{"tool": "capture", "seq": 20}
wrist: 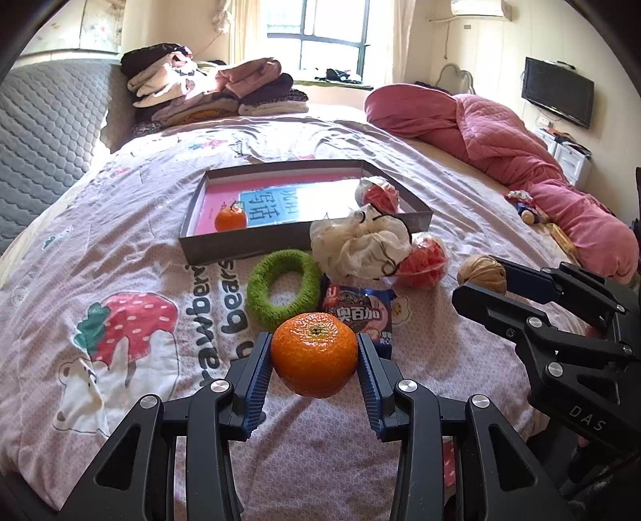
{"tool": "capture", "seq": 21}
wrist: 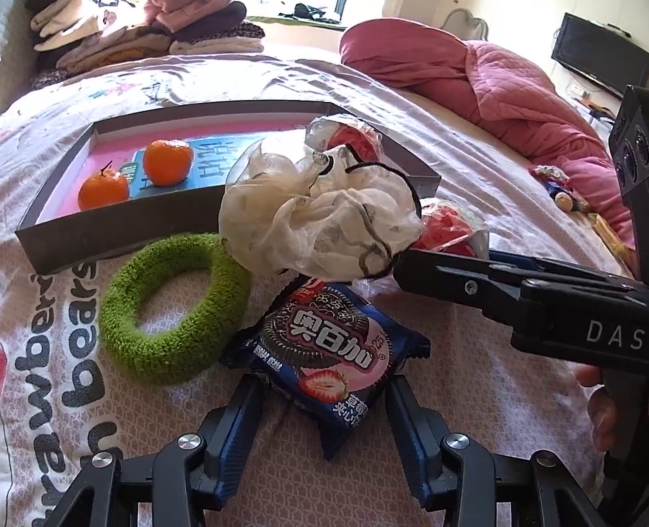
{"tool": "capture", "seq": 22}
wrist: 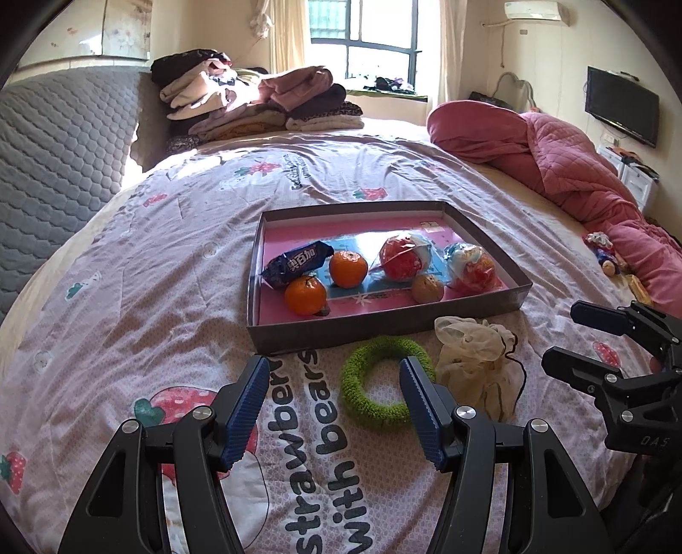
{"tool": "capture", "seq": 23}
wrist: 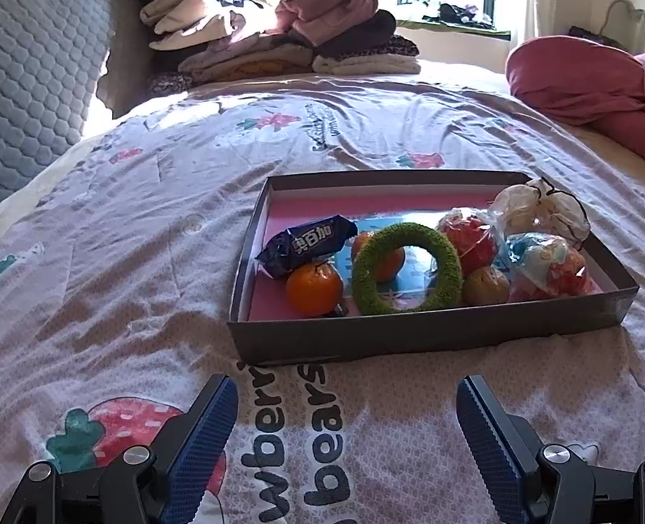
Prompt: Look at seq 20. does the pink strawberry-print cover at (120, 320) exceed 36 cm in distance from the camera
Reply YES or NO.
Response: NO.

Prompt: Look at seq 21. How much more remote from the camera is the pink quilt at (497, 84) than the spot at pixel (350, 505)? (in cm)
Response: 49.9 cm.

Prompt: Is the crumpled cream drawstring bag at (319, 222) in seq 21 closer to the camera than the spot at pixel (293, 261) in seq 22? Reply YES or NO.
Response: YES.

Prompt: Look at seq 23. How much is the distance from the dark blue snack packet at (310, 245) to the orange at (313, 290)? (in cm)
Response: 3.3 cm.

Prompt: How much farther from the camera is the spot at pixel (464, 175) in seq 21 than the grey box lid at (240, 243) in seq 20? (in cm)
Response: 7.8 cm.

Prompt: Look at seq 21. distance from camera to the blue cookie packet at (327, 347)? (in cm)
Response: 10.8 cm.

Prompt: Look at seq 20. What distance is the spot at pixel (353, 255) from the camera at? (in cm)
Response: 18.1 cm.

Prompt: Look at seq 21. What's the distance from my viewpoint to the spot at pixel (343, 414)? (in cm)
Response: 9.6 cm.

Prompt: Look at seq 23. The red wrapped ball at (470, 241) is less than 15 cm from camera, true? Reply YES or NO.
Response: NO.

